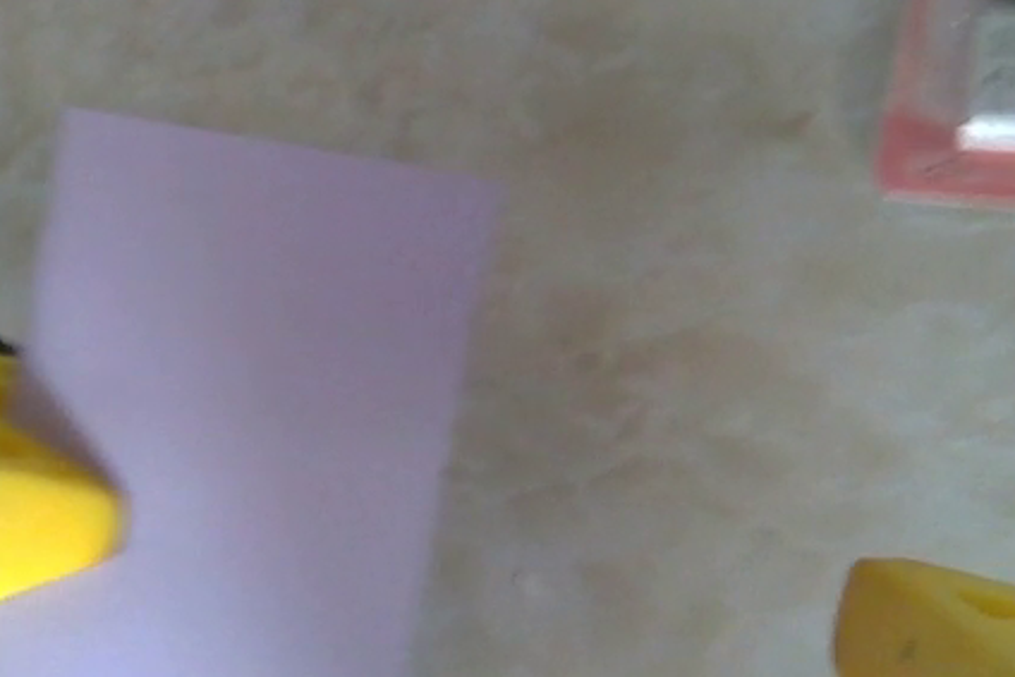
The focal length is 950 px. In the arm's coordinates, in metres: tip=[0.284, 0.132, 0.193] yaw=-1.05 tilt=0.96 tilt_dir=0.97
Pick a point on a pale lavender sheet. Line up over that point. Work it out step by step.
Pale lavender sheet: pixel (254, 307)
Where the gripper would land: (782, 615)
Error right in the image ≈ -0.075 m
Error up in the image ≈ 0.063 m
Image right, in the arm's axes = (cos(yaw), sin(yaw)) = (cos(-1.05), sin(-1.05)) = (0.498, -0.867)
Image up, in the arm's axes = (-sin(yaw), cos(yaw)) = (0.867, 0.498)
Move = error right · image right + error up · image up = -0.075 · (0.498, -0.867) + 0.063 · (0.867, 0.498) = (0.017, 0.096) m
Goal = tip + move = (0.284, 0.132) + (0.017, 0.096) = (0.301, 0.228) m
Distance to move = √(0.017² + 0.096²) = 0.097 m
Lined up already (within 0.02 m)? 0.097 ≥ 0.02, so no
